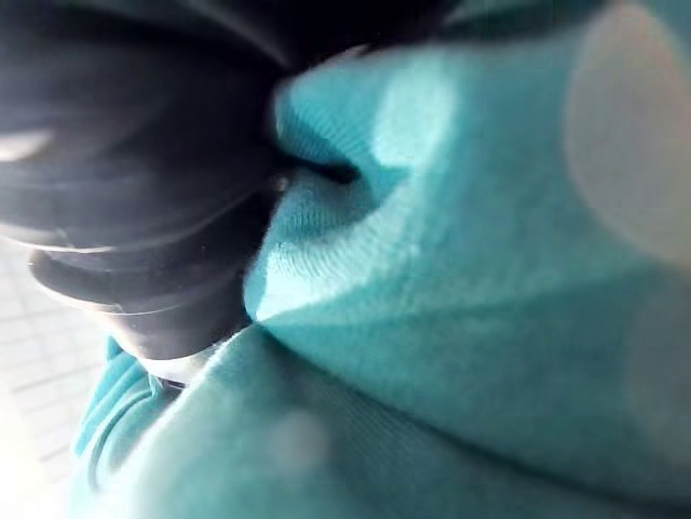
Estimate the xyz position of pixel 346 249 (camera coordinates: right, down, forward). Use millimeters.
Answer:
(2, -3, 45)

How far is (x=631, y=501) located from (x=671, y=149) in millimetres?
42

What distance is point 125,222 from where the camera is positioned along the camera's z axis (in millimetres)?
68

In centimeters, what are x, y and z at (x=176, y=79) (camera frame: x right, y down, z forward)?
(-2.3, -2.8, 4.7)

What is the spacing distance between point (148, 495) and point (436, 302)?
43mm

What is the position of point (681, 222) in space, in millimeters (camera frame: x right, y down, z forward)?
(41, -6, 38)

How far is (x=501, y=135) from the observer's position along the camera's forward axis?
0.131 feet

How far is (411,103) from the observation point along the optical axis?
6.7cm

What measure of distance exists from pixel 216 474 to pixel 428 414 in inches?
1.08

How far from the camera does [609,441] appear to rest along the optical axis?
3.7 centimetres

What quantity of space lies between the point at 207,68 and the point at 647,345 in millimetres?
67

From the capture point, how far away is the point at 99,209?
0.215 ft

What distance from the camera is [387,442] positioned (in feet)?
0.14

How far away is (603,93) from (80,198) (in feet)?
0.28

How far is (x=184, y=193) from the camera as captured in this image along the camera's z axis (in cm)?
7.4

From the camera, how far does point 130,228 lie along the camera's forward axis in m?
0.07

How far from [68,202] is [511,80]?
0.09 metres

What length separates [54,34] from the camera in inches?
1.52
